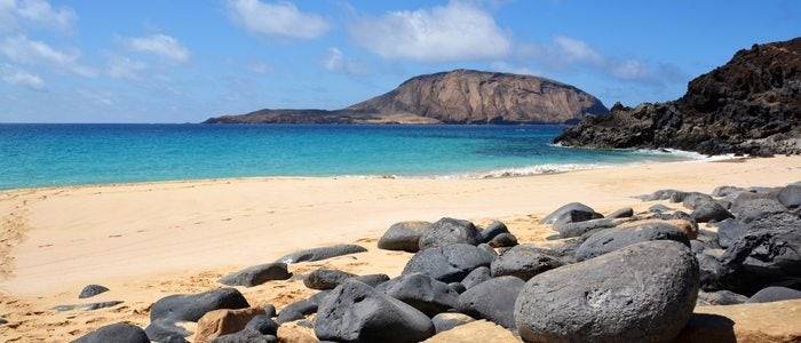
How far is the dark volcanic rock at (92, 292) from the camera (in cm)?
791.0
